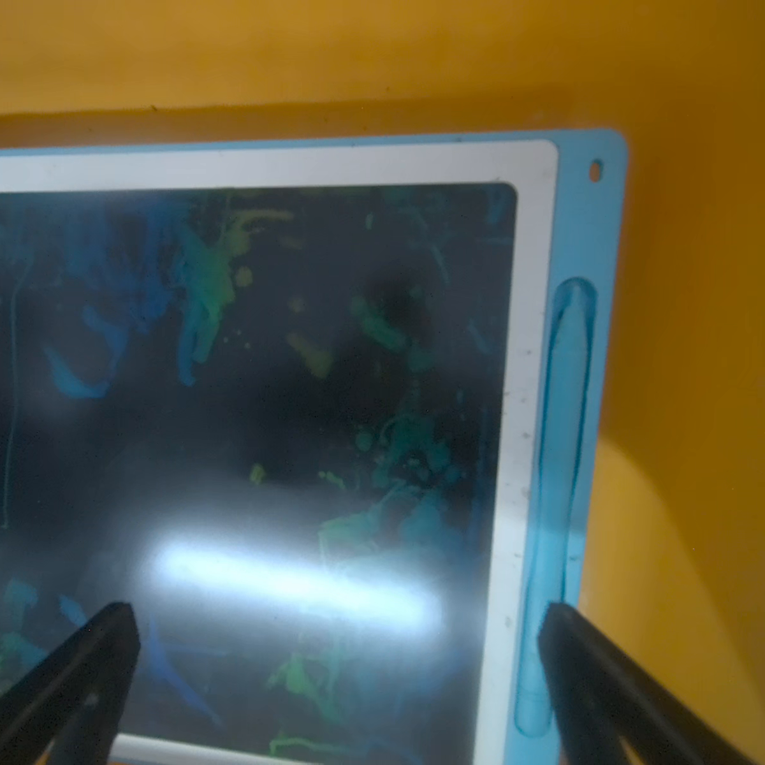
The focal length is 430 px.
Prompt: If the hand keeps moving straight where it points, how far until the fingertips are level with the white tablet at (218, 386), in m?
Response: 0.048 meters.

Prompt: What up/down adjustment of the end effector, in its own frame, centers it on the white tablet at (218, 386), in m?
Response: Up by 0.031 meters.

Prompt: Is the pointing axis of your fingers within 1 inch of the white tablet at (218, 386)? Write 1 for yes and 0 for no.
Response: 0

